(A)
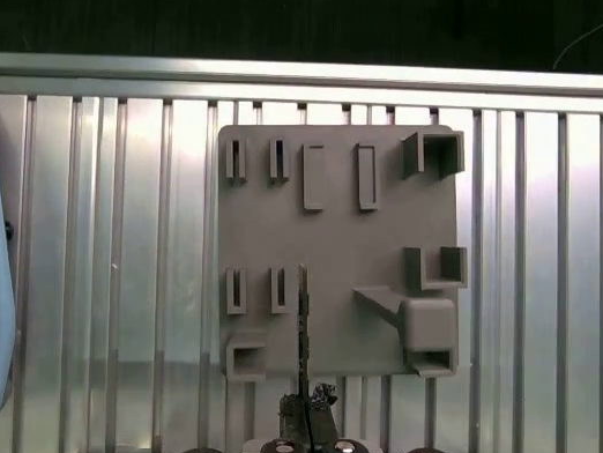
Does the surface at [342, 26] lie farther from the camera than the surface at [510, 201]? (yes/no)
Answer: yes
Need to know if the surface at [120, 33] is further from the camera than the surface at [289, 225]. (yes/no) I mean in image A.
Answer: yes
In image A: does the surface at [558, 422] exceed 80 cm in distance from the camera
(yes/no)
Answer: no
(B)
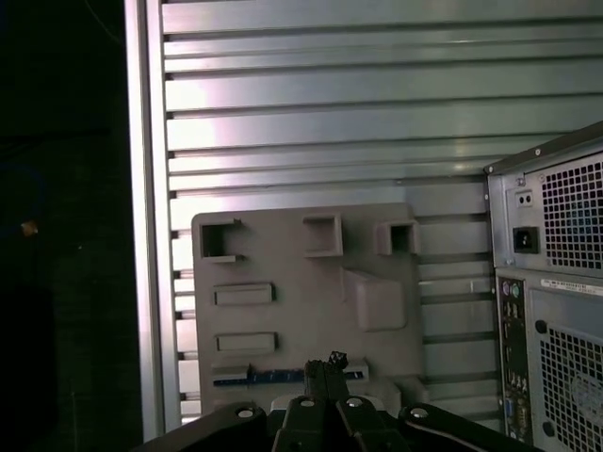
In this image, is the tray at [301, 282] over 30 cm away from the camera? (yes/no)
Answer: yes
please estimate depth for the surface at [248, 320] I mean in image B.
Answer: 35.9 cm or so.
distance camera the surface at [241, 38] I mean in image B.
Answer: About 37.4 cm.
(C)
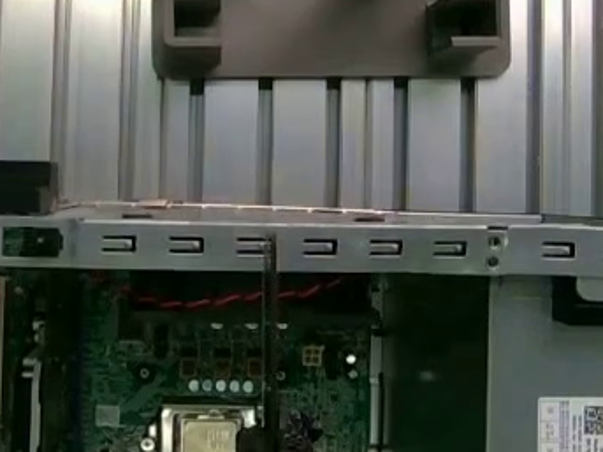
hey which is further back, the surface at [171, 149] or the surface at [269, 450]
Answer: The farther one is the surface at [171, 149].
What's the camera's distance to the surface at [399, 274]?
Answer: 38.0 cm or so.
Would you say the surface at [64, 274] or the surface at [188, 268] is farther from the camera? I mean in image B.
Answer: The surface at [64, 274] is further.
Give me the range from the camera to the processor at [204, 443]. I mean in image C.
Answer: 38.5 cm.
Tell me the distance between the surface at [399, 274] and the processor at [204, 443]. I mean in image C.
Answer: About 14.0 cm.
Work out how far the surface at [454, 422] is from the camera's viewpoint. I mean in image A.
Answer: The surface at [454, 422] sits about 40.9 cm away.
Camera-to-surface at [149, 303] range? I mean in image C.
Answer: The surface at [149, 303] sits about 38.1 cm away.
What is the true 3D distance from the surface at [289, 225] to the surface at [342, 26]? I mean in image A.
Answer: Somewhere around 99.3 cm.
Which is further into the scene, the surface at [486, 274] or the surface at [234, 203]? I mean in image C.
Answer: The surface at [234, 203] is further away.
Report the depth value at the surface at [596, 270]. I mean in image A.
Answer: It's 42.4 cm away.
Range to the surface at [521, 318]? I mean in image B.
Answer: 32.3 cm or so.
